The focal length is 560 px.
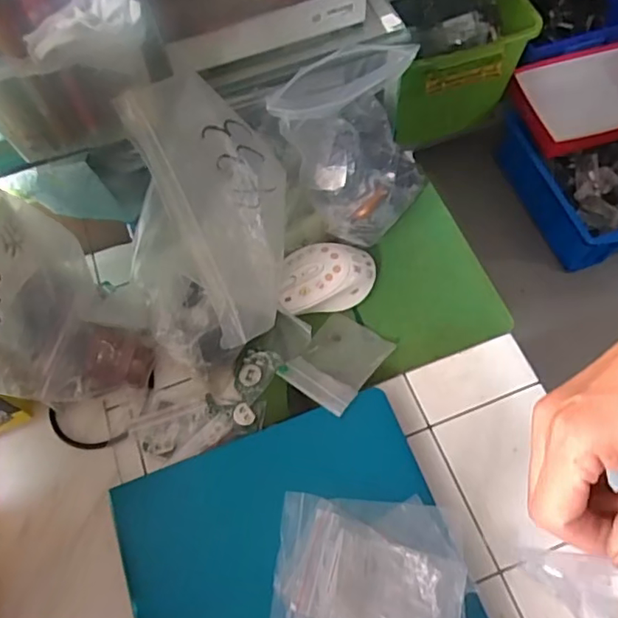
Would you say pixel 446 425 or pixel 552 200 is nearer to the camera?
pixel 446 425

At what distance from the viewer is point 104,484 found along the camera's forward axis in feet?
1.573

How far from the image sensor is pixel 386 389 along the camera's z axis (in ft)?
1.628

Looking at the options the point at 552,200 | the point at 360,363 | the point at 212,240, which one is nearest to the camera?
the point at 212,240

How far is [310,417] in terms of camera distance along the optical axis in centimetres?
46.6

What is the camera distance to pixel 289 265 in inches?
20.68

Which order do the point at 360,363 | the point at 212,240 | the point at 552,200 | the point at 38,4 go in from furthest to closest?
the point at 552,200
the point at 360,363
the point at 212,240
the point at 38,4

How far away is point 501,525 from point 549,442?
241mm

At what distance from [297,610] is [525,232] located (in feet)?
3.946

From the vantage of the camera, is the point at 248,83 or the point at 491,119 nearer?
the point at 248,83

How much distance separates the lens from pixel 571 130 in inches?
57.22

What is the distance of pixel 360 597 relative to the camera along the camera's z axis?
1.272ft

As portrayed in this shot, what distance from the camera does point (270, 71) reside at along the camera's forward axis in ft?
1.549

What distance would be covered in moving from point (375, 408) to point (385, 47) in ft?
0.976

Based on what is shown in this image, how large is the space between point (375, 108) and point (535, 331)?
0.929 meters

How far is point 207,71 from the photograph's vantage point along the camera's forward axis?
18.45 inches

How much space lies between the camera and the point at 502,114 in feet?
4.549

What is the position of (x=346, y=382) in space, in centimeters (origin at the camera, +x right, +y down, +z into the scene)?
(3.3, 6.3, 48.3)

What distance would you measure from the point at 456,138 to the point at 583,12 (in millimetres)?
447

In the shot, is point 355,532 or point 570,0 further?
point 570,0

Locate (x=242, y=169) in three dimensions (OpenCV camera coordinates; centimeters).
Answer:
(-5.2, -10.8, 43.5)

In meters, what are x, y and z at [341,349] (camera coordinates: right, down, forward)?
(0.029, 0.036, 0.509)

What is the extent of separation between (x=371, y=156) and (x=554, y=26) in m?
1.217
